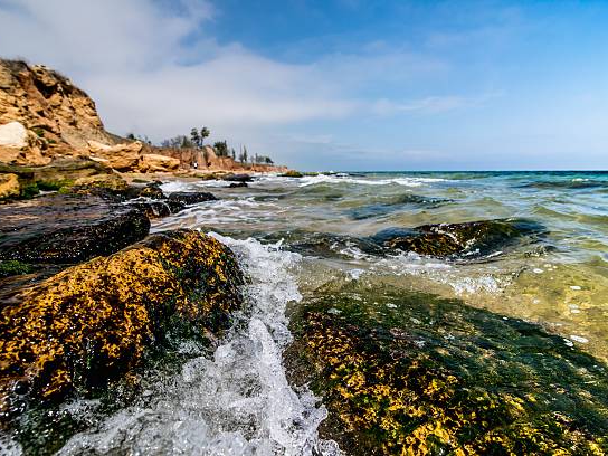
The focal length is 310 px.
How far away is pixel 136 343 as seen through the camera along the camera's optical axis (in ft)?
7.57

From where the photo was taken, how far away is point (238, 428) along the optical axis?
6.41 ft

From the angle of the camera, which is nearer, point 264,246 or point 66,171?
point 264,246

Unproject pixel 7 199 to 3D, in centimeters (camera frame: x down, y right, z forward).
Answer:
(-81, -848, 897)

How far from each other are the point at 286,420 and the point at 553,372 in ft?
7.23

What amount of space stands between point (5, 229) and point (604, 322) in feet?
25.3

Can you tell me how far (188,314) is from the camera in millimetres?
2786

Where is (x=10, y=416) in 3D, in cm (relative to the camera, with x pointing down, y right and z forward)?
(102, -159, 170)

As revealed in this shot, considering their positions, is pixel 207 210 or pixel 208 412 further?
pixel 207 210

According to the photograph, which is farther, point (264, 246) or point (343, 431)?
point (264, 246)

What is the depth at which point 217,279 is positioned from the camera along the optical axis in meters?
3.40

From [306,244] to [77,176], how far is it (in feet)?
46.9

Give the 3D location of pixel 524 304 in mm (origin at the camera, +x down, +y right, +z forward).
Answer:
(972, 2805, 3909)

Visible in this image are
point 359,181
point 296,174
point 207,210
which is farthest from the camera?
point 296,174

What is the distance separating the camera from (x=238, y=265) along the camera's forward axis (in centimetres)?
413

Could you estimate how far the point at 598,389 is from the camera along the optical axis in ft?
7.64

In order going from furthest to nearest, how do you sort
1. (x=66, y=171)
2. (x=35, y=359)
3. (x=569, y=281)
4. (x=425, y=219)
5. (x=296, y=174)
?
1. (x=296, y=174)
2. (x=66, y=171)
3. (x=425, y=219)
4. (x=569, y=281)
5. (x=35, y=359)

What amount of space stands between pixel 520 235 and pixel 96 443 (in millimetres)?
7967

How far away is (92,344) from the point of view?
2.11 meters

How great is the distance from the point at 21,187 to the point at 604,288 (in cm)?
1516

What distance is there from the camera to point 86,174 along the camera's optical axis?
15.7 metres

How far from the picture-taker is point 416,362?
236 cm

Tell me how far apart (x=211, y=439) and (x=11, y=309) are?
1.52 metres
